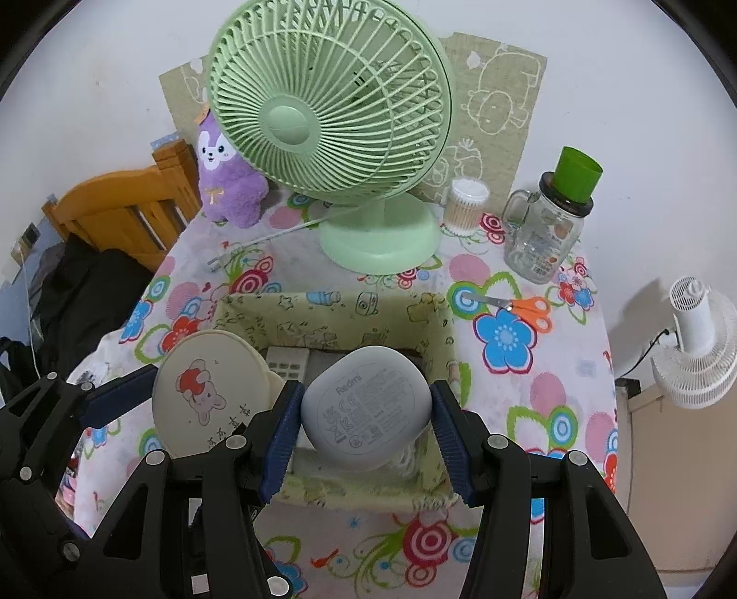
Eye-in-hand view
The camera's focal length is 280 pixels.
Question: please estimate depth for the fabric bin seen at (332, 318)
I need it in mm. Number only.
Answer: 238

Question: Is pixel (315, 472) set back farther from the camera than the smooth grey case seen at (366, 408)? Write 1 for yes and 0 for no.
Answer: 1

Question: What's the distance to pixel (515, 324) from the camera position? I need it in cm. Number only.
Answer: 31.5

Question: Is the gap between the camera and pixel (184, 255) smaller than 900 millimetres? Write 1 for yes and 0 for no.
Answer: 1

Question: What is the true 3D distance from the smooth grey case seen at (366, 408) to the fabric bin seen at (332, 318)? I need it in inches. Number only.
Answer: 5.6

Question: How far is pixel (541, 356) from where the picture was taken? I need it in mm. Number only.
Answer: 291

